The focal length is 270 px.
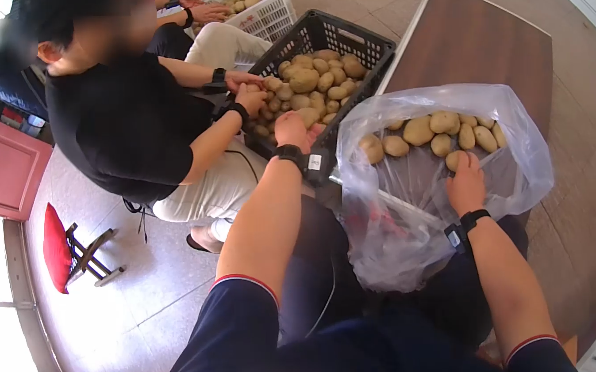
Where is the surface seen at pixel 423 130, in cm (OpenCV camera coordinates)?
(31.5, -14.0, 62.6)

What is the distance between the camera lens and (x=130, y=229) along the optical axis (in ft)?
4.015

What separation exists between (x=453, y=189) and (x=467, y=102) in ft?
0.636

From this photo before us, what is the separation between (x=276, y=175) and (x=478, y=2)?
3.621 feet

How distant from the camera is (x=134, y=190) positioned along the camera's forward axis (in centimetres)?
57.9

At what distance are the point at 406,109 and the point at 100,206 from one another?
65.70 inches

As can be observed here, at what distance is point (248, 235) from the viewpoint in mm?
360

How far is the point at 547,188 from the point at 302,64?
2.754ft

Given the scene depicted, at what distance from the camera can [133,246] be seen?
1213 mm

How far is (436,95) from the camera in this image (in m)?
0.508

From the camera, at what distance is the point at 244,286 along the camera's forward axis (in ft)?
0.990

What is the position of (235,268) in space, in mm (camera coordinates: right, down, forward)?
(-82, 106, 335)

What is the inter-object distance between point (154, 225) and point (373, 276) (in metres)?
1.095

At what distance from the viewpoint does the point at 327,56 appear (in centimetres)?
91.7

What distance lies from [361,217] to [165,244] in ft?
3.177

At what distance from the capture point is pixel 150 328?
41.28 inches

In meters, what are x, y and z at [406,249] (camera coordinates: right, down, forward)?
(0.237, 0.143, 0.557)

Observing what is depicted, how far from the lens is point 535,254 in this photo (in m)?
0.787
